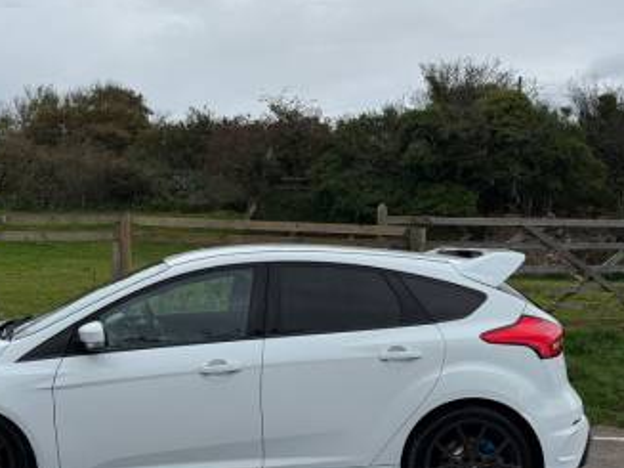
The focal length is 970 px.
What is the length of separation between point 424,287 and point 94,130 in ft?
143

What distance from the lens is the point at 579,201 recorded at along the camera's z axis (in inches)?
1602

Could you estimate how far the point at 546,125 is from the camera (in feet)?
128

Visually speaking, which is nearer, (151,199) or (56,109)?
(151,199)

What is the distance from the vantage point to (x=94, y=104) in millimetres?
51412

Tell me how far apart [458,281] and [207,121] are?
40567 mm

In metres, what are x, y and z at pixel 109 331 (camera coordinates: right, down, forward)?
(-1.11, 0.54, 5.28)

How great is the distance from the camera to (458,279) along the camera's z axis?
5699 mm

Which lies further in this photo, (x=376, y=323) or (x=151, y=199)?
(x=151, y=199)

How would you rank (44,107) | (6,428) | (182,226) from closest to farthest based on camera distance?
(6,428), (182,226), (44,107)

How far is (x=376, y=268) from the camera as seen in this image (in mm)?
5642

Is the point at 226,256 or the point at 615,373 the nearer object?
the point at 226,256

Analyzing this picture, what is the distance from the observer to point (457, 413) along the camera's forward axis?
17.8 ft

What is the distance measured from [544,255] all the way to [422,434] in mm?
7149

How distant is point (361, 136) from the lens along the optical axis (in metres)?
40.0

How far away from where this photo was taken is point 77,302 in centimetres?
544

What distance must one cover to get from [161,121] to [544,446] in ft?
149

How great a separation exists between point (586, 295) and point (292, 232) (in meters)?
4.37

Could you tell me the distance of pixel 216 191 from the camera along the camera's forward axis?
133 feet

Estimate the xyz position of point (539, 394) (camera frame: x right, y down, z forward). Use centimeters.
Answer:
(124, 88, 549)

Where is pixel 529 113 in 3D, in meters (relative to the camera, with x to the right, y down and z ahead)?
(8.55, -4.76, 39.44)

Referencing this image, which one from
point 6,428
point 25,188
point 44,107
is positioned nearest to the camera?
point 6,428

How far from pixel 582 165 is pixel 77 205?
20336 mm
